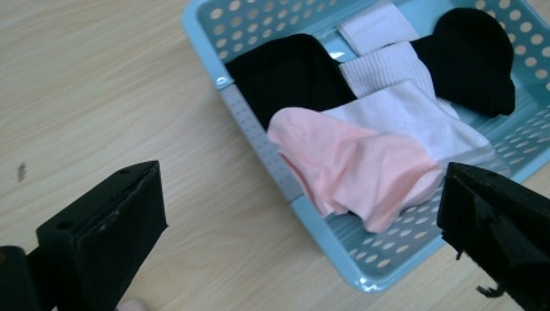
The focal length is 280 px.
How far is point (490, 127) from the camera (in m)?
0.274
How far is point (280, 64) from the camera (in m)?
0.262
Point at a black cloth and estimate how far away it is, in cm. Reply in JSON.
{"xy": [286, 74], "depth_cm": 26.0}
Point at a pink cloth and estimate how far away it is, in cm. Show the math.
Pixel: (367, 172)
Edges: (339, 213), (361, 128)
Span in pixels = √((361 - 339)² + (213 - 128)²) = 88 px
Real span ≈ 7.4 cm
Distance from the camera = focal length · real span / span in pixels = 280 · 7.4 / 88 = 23.5 cm
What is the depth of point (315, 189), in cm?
22.0
